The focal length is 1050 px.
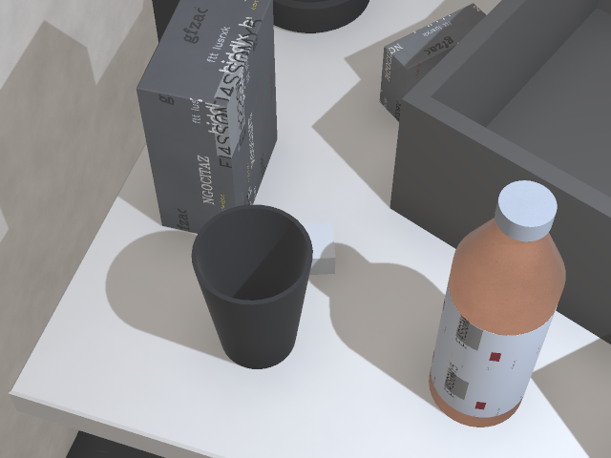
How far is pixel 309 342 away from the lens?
0.72 metres

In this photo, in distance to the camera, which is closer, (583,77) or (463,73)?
(463,73)

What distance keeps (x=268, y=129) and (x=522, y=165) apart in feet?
0.69

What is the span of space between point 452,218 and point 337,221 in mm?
88

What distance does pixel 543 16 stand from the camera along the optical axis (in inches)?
31.50

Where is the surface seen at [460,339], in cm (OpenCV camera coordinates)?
(9.0, 6.4, 61.1)

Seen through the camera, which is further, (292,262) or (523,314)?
(292,262)

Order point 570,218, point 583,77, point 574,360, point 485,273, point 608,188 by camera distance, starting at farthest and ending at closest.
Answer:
point 583,77
point 608,188
point 574,360
point 570,218
point 485,273

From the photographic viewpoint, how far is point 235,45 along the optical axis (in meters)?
0.68

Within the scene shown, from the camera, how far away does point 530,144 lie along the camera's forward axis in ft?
2.69

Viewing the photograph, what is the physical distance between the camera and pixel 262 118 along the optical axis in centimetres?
75.6

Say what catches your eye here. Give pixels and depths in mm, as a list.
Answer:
- box (210, 109): 654 mm
- cup (254, 270): 706 mm

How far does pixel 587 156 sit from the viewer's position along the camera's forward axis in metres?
0.81

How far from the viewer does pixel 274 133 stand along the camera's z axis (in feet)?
2.66

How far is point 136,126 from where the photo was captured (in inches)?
50.92

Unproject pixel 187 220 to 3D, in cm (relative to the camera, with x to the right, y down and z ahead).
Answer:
(-8.6, -0.6, 76.2)

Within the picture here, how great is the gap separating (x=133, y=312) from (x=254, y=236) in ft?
0.38

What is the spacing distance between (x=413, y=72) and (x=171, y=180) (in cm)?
20.5
